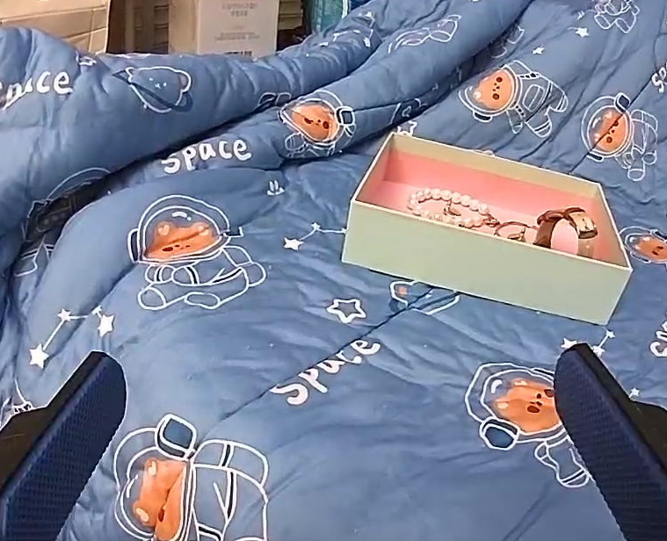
What distance is point (88, 105) from the camera at?
Somewhere near 333 millimeters.
What distance is point (74, 192) from the camera at?
Somewhere near 368 millimeters.
What distance is point (532, 353) from the camera at?
Somewhere near 319 millimeters.
What distance is point (126, 530) from the camera at?
Somewhere near 246 millimeters.
What distance is point (503, 422) from the camera at?
Somewhere near 266 millimeters.
What distance is point (537, 332) from the camera at?
Somewhere near 334 millimeters.
Point (537, 332) to point (126, 530), how far?
Estimated: 273 millimeters.
